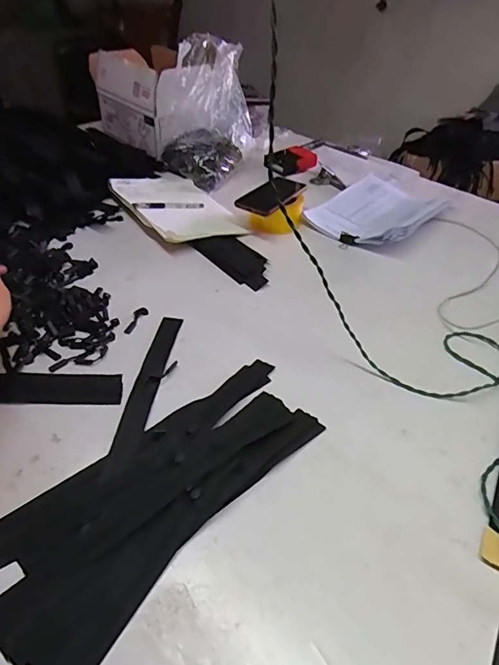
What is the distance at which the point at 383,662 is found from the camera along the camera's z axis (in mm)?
371

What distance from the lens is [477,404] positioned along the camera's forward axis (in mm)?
578

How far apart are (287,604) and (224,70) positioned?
3.506 feet

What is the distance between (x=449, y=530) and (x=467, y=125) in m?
1.69

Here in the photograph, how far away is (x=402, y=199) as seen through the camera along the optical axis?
1.03 meters

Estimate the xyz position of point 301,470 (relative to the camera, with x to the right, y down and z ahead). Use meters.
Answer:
(0.057, 0.150, 0.500)

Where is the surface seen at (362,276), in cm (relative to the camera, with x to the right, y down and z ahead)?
(19.1, -9.4, 77.5)

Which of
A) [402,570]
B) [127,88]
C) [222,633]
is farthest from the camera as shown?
[127,88]

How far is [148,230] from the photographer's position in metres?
0.82

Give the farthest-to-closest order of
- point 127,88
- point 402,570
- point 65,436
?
point 127,88, point 65,436, point 402,570

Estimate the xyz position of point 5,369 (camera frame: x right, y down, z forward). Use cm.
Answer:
(-30.5, 4.6, 57.5)

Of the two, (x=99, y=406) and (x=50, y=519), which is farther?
(x=99, y=406)

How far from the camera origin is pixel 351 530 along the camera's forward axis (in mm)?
452

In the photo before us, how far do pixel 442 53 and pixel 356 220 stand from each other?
1.45 meters

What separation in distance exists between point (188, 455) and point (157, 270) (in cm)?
37.8

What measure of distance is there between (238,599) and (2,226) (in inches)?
27.05

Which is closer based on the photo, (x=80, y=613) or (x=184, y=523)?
(x=80, y=613)

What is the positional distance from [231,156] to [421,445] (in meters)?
0.76

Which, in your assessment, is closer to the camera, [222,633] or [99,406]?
[222,633]

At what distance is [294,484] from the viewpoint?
1.599ft

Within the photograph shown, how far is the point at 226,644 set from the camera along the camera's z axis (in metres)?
0.38

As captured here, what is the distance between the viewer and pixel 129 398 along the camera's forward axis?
0.56 meters

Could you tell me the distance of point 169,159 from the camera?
107.4 centimetres
